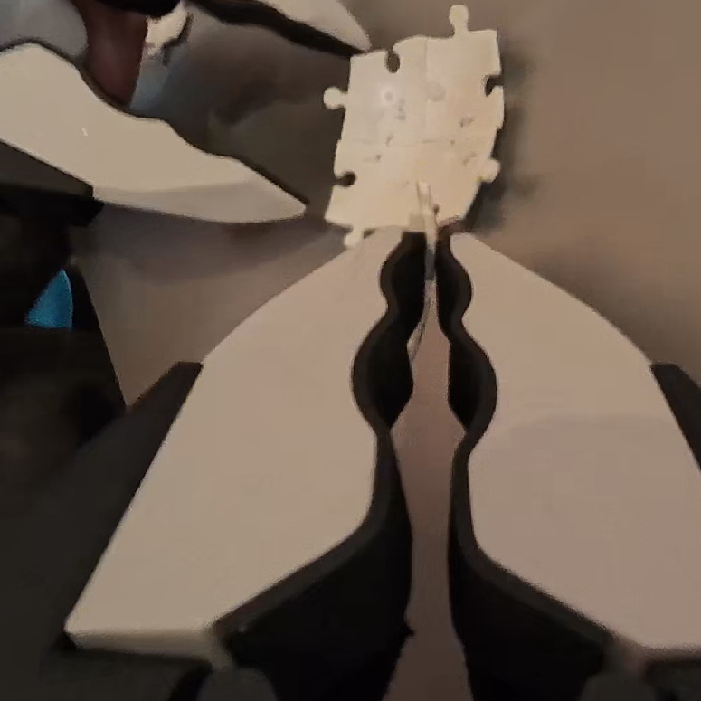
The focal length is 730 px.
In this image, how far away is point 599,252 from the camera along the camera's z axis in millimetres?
156

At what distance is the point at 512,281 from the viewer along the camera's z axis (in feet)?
0.352

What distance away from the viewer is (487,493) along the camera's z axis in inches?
3.01

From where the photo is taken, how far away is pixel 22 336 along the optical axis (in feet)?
1.138

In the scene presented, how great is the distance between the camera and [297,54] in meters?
0.248
